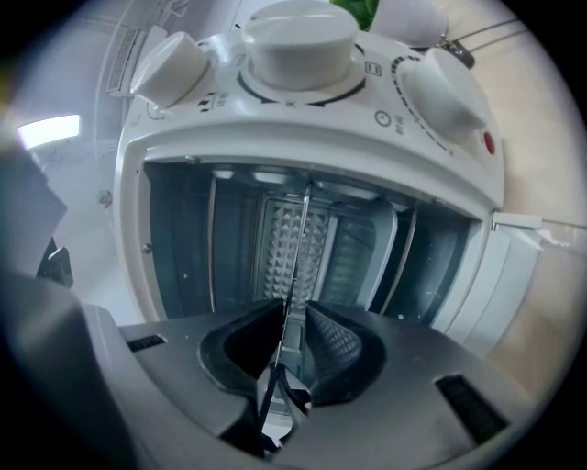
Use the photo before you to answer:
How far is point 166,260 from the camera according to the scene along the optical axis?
8.6 centimetres

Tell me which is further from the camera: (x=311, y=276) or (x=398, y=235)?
(x=311, y=276)

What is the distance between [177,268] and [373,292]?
0.156 metres

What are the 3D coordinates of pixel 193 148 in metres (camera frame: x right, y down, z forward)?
(-0.060, -0.048, 0.064)

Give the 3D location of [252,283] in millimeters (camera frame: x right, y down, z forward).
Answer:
(-102, 134, 322)

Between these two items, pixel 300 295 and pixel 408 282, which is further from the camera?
pixel 300 295

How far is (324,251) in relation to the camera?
0.290 meters

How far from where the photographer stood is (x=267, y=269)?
32.3cm

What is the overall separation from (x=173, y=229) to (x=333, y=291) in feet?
0.987

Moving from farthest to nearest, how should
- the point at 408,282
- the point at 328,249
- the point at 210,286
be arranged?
the point at 328,249 > the point at 210,286 > the point at 408,282

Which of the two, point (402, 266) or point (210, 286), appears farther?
point (210, 286)

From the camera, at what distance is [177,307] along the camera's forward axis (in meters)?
0.098

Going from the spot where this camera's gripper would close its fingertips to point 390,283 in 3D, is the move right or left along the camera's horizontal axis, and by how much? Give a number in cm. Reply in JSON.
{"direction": "right", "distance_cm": 10.3}

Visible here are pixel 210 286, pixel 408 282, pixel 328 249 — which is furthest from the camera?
pixel 328 249

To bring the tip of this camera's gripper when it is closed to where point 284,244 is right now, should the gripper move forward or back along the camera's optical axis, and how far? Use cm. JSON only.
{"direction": "forward", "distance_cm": 20.2}

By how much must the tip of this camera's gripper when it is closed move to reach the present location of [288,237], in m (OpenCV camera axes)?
(-0.005, -0.035, 0.197)

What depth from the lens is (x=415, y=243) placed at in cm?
10.2

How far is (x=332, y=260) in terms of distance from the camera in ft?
0.927

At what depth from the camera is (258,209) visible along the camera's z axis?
284 millimetres

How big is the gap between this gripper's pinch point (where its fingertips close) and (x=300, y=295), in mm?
245

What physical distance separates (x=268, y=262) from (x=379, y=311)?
0.251m

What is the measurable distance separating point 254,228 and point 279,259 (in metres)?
0.093

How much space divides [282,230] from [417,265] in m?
0.249

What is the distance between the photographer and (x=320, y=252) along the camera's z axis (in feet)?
0.978

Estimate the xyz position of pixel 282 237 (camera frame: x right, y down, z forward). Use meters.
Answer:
(-0.026, 0.018, 0.306)

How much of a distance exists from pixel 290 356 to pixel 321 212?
1.015 feet

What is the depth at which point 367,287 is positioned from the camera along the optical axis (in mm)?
84
